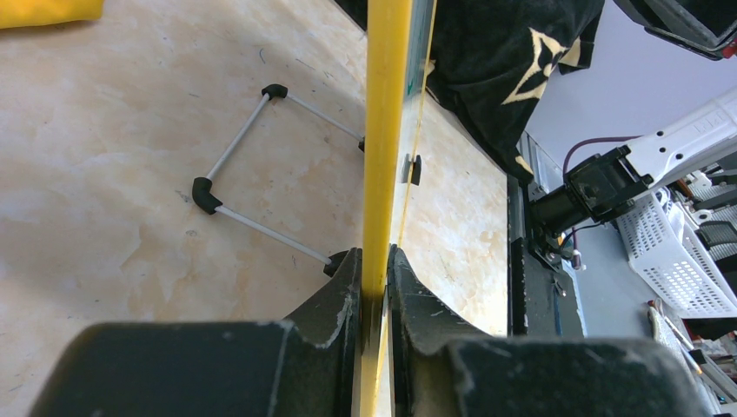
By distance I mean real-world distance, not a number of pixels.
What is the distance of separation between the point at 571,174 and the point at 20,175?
57.3cm

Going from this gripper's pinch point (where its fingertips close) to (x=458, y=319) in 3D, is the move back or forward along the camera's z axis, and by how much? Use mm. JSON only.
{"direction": "back", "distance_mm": 61}

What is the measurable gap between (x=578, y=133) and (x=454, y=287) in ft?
2.034

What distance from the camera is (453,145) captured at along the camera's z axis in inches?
21.50

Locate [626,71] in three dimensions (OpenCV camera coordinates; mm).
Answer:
(484, -264, 715)

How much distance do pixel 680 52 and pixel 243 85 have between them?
2.540 feet

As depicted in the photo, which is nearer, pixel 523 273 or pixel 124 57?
pixel 124 57

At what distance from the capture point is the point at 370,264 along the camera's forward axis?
0.098m

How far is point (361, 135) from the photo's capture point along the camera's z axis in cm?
39.7

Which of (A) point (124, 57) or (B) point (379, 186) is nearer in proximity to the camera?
(B) point (379, 186)

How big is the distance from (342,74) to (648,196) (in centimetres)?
79.9

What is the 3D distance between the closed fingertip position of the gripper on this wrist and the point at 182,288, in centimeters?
11.9

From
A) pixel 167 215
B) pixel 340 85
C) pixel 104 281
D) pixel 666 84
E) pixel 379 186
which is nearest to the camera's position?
pixel 379 186

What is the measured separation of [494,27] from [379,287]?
1.724 feet

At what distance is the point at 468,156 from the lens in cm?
56.1

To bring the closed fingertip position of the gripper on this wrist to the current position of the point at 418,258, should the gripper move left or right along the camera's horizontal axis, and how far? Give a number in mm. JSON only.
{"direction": "right", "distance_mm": 41}

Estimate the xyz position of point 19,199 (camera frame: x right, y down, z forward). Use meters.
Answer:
(-0.167, -0.004, 0.175)

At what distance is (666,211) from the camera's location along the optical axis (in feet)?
2.770

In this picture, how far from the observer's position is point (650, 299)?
2.609ft

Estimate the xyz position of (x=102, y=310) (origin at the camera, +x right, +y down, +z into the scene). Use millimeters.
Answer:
(-127, 48, 174)

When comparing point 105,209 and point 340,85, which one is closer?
point 105,209

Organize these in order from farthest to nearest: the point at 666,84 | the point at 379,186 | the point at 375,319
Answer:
the point at 666,84 > the point at 375,319 > the point at 379,186

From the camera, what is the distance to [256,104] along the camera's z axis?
1.038ft

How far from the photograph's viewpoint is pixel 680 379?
0.032 metres

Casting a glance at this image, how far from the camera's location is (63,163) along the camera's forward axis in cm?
19.5

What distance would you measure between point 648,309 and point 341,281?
0.802 m

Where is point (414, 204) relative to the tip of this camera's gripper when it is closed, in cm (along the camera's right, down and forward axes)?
(4.2, -2.4, 24.7)
